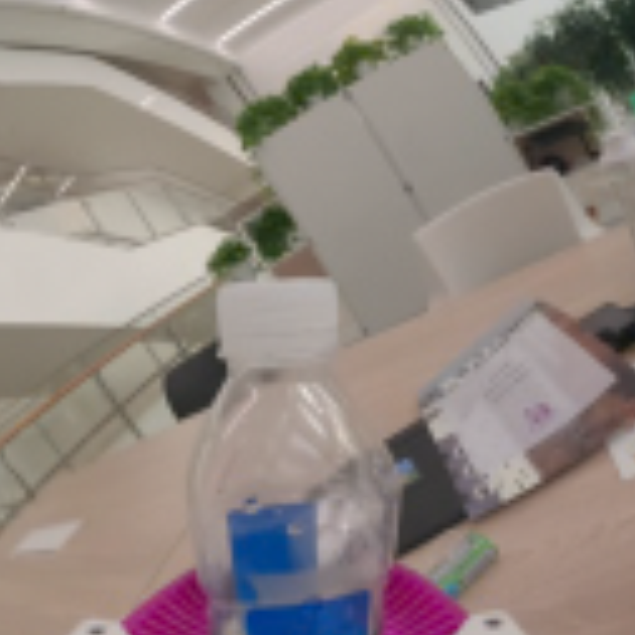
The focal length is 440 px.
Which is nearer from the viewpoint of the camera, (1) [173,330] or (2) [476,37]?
(1) [173,330]

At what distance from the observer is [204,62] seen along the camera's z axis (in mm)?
6283

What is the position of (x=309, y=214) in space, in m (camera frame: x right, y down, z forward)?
(-0.047, -0.706, 2.936)

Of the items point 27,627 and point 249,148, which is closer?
point 27,627

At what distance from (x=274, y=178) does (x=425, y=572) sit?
112.96 inches

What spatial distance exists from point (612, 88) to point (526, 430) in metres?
4.436

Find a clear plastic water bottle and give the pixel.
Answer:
[284,531]

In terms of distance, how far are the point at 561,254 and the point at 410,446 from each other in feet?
1.942

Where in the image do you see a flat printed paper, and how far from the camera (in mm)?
(531, 395), 416 mm

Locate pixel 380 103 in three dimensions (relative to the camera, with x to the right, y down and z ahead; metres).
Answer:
(0.409, -1.399, 2.585)

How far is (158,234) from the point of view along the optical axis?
5104 millimetres

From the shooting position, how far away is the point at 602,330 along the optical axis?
16.55 inches

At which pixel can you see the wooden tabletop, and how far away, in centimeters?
(582,632), 17.5 centimeters

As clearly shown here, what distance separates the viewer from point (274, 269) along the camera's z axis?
10.841ft

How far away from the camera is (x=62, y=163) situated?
4.720m

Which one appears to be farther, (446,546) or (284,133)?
(284,133)

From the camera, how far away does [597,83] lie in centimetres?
307.9

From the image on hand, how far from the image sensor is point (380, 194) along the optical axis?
279.0 centimetres

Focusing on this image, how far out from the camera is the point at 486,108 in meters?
2.439

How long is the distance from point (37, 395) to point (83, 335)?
811mm
